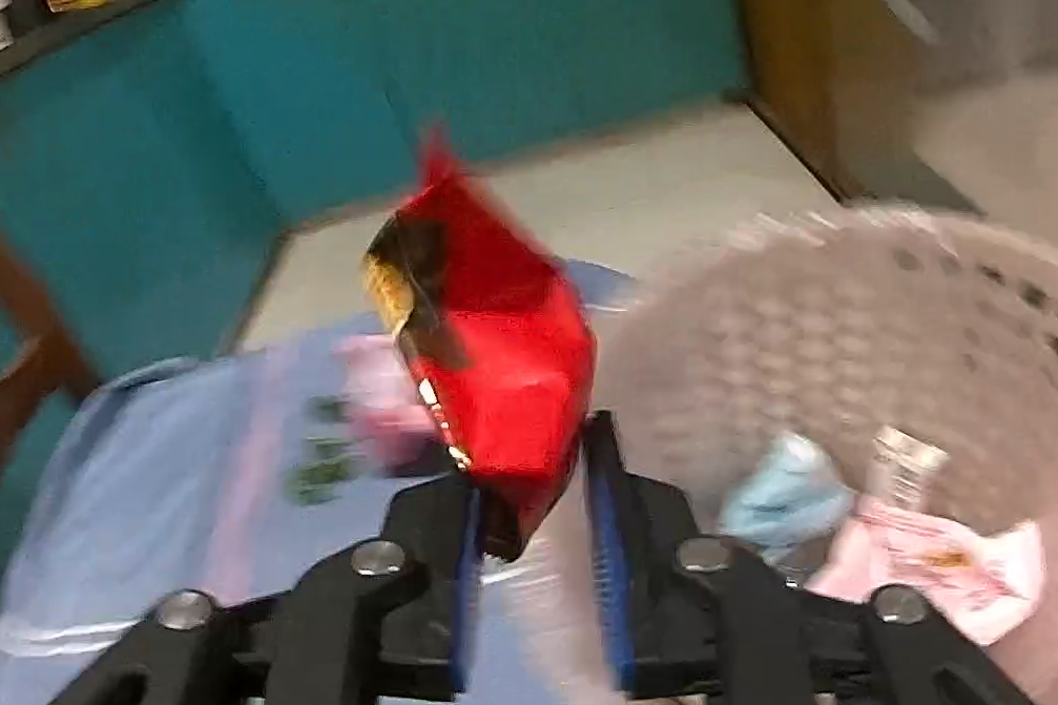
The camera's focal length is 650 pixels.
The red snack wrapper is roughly 0.032 m across.
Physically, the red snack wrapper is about 0.055 m in length.
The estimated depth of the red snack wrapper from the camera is 0.110 m.
